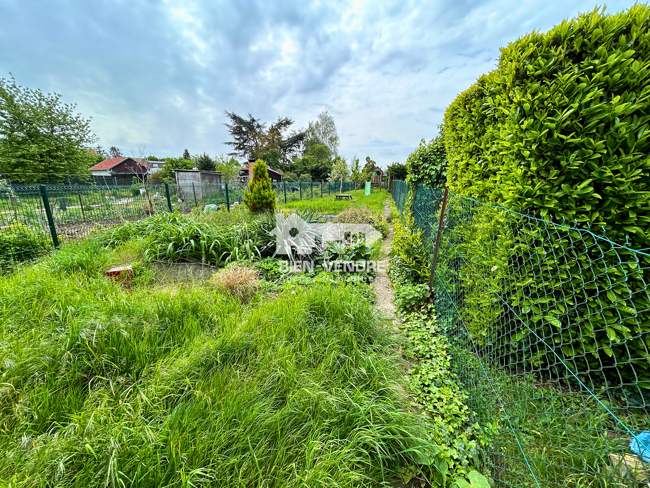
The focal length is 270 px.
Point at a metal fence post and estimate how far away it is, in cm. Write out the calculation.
Position in the image: (438, 240)
Opposite edges: (430, 289), (446, 186)
Span in pixels = √((446 − 430)² + (289 − 186)²) = 104 px
True span ≈ 134.3 cm
Distance = focal length × true span / span in pixels = 270 × 134.3 / 104 = 348.7 cm
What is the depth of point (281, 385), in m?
2.47
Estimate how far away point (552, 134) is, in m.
2.38
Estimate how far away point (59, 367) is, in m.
2.46
